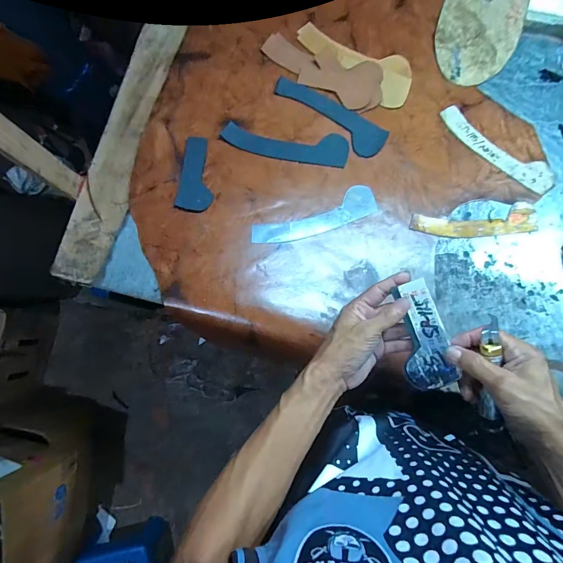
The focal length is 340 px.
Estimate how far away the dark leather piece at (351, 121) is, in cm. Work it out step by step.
Opposite edges: (275, 84), (381, 148)
True span ≈ 20.5 cm
Span in the image = √((381 − 275)² + (148 − 84)²) = 124 px
Distance from the camera = focal length × true span ÷ span in the image = 340 × 20.5 ÷ 124 = 56.2 cm
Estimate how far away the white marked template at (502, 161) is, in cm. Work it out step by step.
Opposite edges: (439, 114), (553, 186)
True span ≈ 22.1 cm
Span in the image = √((553 − 439)² + (186 − 114)²) = 135 px
Distance from the camera = focal length × true span ÷ span in the image = 340 × 22.1 ÷ 135 = 55.7 cm
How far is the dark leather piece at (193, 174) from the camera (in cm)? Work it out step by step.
Opposite edges: (205, 138), (190, 212)
True span ≈ 11.9 cm
Span in the image = √((205 − 190)² + (212 − 138)²) = 76 px
Distance from the camera = focal length × true span ÷ span in the image = 340 × 11.9 ÷ 76 = 53.2 cm
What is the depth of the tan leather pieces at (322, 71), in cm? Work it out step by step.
Opposite edges: (261, 51), (380, 87)
True span ≈ 21.1 cm
Span in the image = √((380 − 261)² + (87 − 51)²) = 124 px
Distance from the camera = focal length × true span ÷ span in the image = 340 × 21.1 ÷ 124 = 57.9 cm
